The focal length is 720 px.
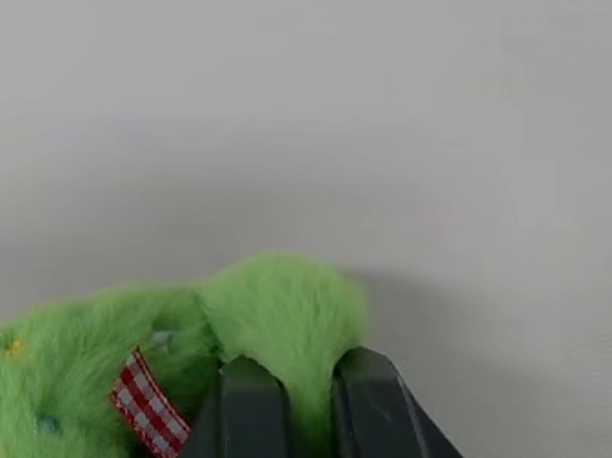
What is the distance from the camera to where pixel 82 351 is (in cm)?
8.8

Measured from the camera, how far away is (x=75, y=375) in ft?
0.283

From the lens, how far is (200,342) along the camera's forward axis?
95 millimetres

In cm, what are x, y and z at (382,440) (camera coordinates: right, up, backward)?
(0.8, -2.1, -7.1)

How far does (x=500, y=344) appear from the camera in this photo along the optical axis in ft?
0.366

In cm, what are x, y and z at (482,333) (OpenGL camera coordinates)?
(2.7, -1.6, -11.3)

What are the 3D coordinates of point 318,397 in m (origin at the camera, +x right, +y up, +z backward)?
(0.001, -0.020, -0.083)

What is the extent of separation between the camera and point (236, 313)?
96 millimetres

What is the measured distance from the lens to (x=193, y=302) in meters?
0.100

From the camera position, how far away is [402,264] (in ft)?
0.390

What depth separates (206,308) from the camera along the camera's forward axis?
99 millimetres

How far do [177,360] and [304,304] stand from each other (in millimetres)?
18

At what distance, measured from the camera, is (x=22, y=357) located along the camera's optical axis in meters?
0.086
